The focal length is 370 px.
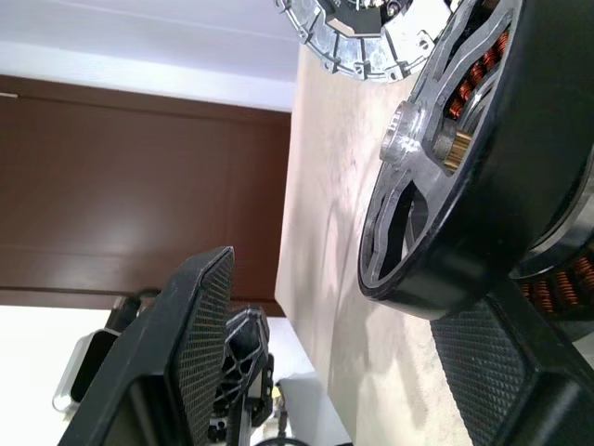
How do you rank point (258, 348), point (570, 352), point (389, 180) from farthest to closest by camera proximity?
point (258, 348), point (389, 180), point (570, 352)

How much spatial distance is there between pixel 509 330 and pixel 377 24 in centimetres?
11.0

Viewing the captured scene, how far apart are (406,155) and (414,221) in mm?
19

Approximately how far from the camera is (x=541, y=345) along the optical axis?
0.198ft

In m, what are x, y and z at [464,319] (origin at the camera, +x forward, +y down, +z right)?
(0.077, 0.020, 0.036)

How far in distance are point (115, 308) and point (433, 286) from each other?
0.228 m

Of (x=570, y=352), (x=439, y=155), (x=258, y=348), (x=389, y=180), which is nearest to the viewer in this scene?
(x=570, y=352)

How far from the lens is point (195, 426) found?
0.226 feet

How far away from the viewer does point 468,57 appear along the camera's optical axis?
9.4 cm

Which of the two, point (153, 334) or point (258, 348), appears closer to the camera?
point (153, 334)

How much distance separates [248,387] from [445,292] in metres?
0.149

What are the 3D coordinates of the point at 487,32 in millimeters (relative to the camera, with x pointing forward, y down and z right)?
(86, -45, 46)

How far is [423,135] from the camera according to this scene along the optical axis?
0.091 meters

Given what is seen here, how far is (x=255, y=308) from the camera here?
6.92 inches

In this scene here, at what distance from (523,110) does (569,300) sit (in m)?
0.045

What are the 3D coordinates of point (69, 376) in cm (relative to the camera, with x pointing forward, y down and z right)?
(19.9, 8.3, -12.1)

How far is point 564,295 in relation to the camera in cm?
7.8

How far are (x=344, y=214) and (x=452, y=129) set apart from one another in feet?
0.773

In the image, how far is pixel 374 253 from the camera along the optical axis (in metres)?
0.105

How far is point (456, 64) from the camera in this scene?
0.316 feet

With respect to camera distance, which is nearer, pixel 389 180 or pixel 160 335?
pixel 160 335

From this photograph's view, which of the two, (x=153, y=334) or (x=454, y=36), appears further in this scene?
(x=454, y=36)

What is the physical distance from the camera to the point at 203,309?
0.075m
